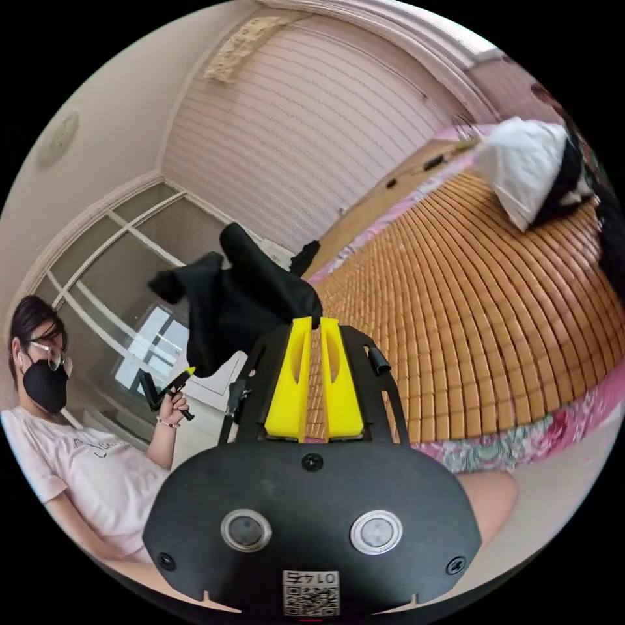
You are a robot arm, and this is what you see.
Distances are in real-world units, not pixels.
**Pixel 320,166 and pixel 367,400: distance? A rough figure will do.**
7 ft

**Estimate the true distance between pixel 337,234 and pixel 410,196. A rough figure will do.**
3 ft

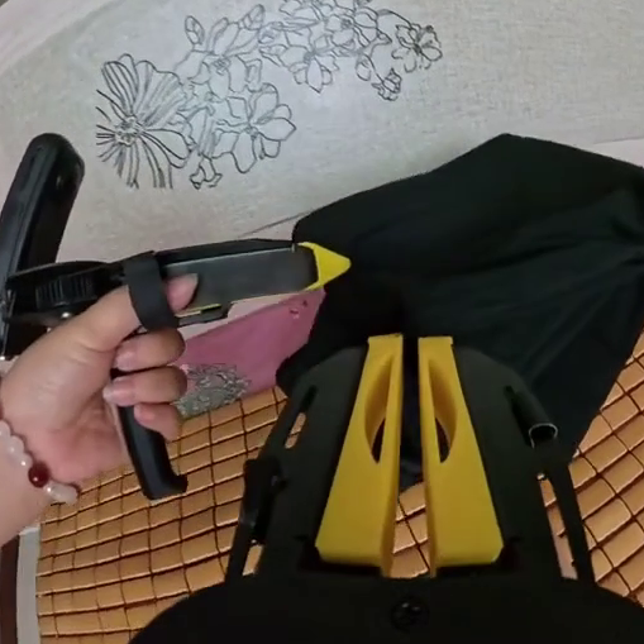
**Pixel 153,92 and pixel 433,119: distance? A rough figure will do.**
1 ft

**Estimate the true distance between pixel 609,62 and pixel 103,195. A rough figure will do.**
3 ft

